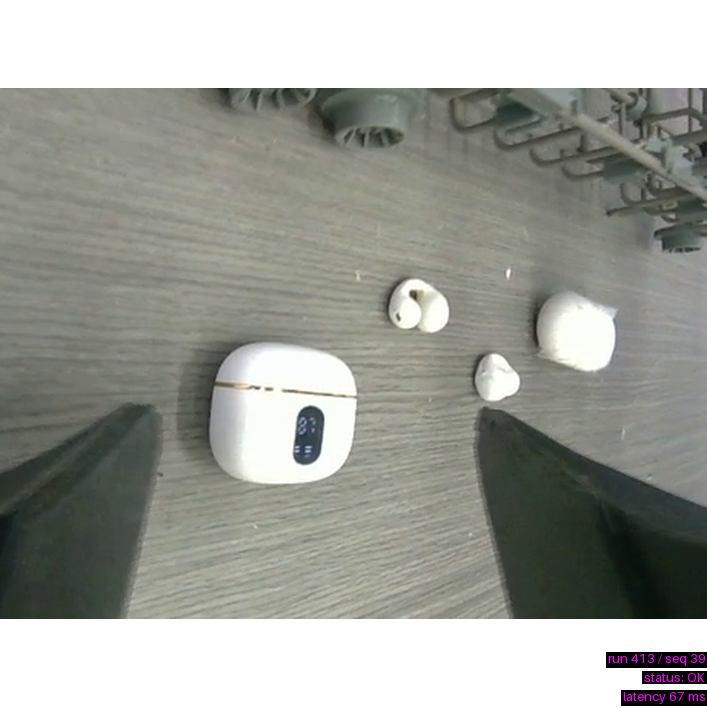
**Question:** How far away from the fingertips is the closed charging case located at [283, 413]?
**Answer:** ~0.036 m

